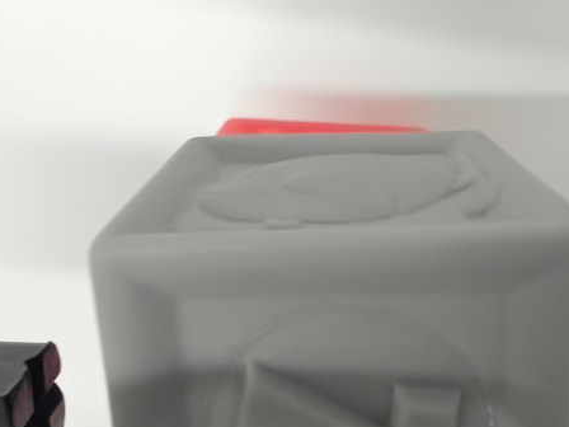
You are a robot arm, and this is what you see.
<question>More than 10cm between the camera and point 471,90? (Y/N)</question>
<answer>Y</answer>
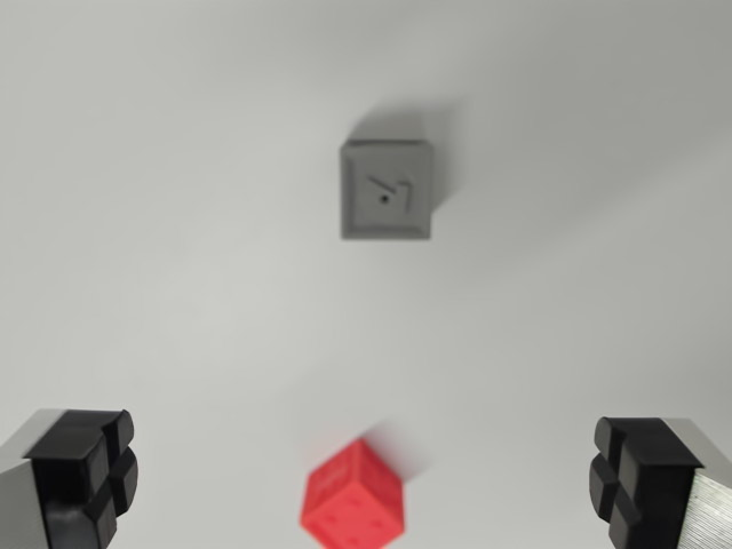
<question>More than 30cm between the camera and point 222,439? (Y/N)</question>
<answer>Y</answer>
